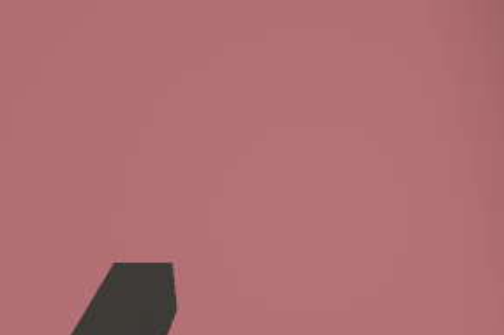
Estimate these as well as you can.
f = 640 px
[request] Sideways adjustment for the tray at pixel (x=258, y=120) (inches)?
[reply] left: 1.4 in
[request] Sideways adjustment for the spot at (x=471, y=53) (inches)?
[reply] right: 1.2 in
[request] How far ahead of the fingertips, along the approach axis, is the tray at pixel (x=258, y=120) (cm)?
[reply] 8.4 cm
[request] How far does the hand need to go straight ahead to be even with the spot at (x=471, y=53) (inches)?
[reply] 3.8 in
